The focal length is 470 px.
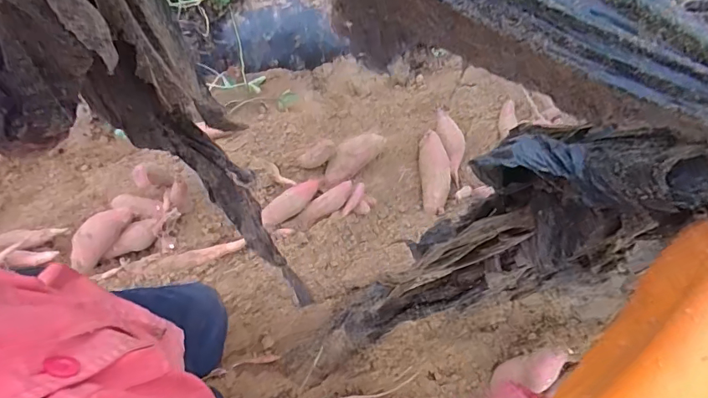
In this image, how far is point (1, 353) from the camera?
23.8 centimetres

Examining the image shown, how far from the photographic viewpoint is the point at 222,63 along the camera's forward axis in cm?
147.0

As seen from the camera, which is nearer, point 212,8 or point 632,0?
point 632,0

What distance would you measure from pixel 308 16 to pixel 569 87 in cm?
140.0

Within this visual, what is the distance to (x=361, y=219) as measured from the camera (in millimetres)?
1319

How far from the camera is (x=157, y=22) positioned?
0.399 metres

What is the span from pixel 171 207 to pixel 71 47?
950 mm

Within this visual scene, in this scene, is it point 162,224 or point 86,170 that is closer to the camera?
point 162,224

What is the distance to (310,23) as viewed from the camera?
146.5cm

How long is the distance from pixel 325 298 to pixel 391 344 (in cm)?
21.2

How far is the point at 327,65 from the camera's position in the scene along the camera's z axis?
160.4 cm

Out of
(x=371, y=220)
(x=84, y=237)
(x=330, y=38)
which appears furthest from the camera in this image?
(x=330, y=38)

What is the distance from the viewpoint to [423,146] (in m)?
1.412

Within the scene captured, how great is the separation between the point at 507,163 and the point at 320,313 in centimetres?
103.5

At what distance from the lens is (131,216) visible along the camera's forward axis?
1.169m

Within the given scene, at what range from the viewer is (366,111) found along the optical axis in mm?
1579

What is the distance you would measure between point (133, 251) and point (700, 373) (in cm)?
125.2

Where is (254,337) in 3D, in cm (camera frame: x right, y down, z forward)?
(-26.1, 36.4, 122.3)

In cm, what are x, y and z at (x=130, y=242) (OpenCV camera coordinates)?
(-57.0, 11.2, 118.5)

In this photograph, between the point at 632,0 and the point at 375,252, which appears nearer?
the point at 632,0

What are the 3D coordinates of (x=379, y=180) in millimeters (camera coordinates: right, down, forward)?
(80, -59, 1453)

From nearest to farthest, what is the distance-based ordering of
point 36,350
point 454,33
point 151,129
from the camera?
point 454,33 < point 36,350 < point 151,129

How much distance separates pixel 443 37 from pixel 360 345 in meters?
1.121
